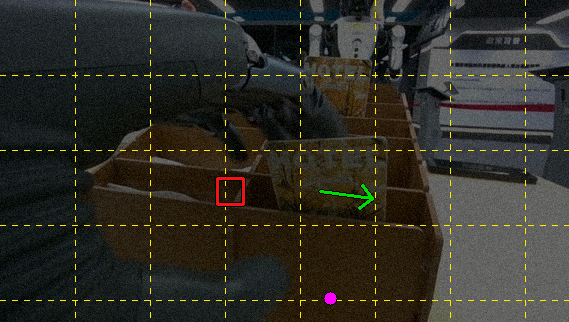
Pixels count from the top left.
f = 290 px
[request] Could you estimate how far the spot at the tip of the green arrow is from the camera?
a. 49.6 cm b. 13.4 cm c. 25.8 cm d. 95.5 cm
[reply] b.
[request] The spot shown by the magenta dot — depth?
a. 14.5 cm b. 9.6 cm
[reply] a.
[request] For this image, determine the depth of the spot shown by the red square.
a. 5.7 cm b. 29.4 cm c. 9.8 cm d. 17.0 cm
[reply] d.
